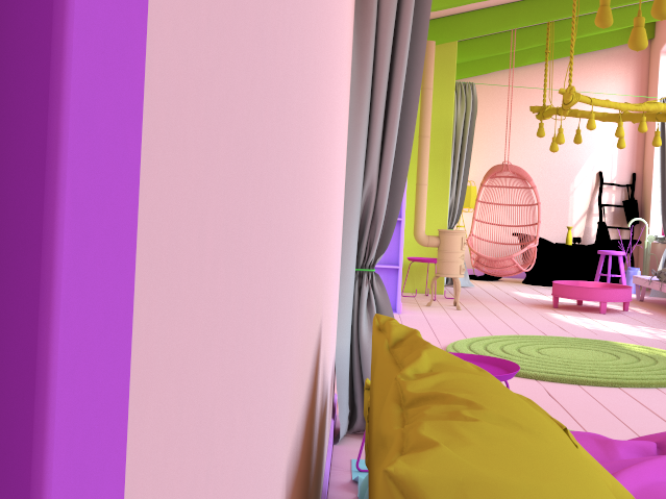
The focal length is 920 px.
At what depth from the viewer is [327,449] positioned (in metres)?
3.64

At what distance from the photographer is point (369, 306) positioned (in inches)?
175

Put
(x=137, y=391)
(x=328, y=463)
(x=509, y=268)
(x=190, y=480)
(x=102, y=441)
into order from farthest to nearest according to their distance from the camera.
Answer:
1. (x=509, y=268)
2. (x=328, y=463)
3. (x=190, y=480)
4. (x=137, y=391)
5. (x=102, y=441)

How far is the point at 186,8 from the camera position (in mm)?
381

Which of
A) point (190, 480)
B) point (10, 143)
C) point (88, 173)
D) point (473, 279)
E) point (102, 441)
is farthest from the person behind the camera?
point (473, 279)

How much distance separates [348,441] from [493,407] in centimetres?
272

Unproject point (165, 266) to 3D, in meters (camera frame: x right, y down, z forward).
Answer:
(-0.07, 0.01, 0.37)

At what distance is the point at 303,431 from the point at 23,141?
4.70 ft

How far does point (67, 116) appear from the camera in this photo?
0.72 feet

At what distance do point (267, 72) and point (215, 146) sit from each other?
241mm

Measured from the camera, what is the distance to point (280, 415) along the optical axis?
104 cm

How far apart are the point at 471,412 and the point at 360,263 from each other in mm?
3010

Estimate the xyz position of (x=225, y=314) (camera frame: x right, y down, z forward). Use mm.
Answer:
(-63, 38, 552)

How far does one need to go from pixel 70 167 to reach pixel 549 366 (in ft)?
20.3

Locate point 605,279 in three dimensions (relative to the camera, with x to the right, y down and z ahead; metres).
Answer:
(3.90, 0.43, 13.14)

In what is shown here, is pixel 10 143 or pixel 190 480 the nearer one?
pixel 10 143

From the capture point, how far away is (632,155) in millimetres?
14280

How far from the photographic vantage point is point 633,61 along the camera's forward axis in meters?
14.2

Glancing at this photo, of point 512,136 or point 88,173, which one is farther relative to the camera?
point 512,136

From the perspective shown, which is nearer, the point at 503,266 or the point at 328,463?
the point at 328,463

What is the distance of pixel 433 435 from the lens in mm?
1316

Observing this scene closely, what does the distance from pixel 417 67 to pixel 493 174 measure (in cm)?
651

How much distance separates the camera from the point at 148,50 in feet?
1.05
